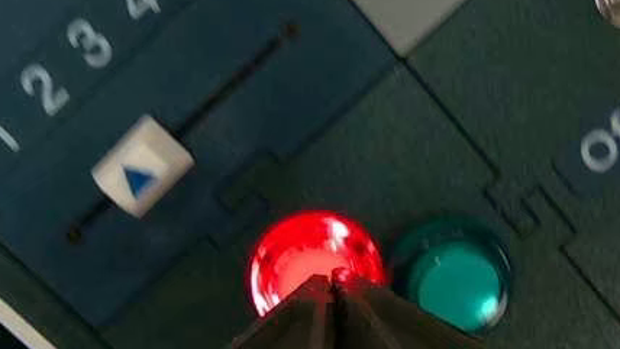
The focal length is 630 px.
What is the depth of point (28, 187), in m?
0.14
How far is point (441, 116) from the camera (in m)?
0.15
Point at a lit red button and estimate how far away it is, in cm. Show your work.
Location: (309, 254)
Opposite edges: (247, 272), (373, 239)
Size in pixels = sqrt((373 - 247)**2 + (272 - 239)**2) = 130 px
Real size ~ 3.1 cm
Depth = focal length * real size / size in pixels = 630 * 3.1 / 130 = 15.0 cm
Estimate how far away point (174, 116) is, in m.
0.14
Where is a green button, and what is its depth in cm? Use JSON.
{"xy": [452, 275], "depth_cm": 14.7}
